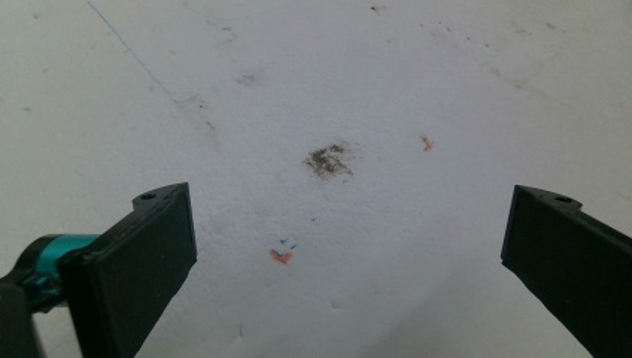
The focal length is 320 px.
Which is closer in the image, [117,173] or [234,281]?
[234,281]

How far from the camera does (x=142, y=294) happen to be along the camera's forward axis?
6.7 centimetres

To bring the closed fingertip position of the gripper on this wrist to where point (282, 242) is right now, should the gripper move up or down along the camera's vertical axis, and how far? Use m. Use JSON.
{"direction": "down", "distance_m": 0.020}

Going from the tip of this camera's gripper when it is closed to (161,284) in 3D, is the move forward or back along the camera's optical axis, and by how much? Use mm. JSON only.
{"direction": "back", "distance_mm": 38}

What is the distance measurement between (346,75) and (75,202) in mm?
159

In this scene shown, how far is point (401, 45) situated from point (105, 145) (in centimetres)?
19.6

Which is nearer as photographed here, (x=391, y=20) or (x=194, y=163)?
(x=194, y=163)

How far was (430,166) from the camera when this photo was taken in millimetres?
169

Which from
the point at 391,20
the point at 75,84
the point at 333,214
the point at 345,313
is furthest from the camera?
the point at 391,20

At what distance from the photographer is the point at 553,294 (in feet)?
0.259

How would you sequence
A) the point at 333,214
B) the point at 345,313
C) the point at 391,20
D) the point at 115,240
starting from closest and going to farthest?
the point at 115,240 → the point at 345,313 → the point at 333,214 → the point at 391,20

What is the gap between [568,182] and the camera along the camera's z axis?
17.1 centimetres

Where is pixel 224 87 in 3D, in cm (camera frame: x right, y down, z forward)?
(-5.4, -5.4, 18.9)

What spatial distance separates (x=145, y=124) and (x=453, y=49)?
20.9cm

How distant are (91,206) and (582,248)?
17.1 cm

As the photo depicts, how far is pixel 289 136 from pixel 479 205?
10.1 centimetres

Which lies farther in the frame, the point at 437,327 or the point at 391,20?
the point at 391,20

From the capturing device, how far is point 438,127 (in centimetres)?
18.5

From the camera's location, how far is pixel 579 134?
193 mm

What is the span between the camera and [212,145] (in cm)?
16.4

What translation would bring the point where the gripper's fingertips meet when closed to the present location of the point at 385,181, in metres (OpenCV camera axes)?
(0.025, -0.006, 0.047)

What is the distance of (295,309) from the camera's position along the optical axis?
0.124m

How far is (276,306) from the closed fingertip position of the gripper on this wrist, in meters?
0.049

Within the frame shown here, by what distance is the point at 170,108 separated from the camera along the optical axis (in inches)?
6.91

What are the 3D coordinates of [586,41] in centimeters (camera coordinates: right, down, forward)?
(21.6, -11.0, 25.7)

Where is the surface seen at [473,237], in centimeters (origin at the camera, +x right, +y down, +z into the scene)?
(7.2, 2.7, 14.7)

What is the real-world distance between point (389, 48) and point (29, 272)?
0.223m
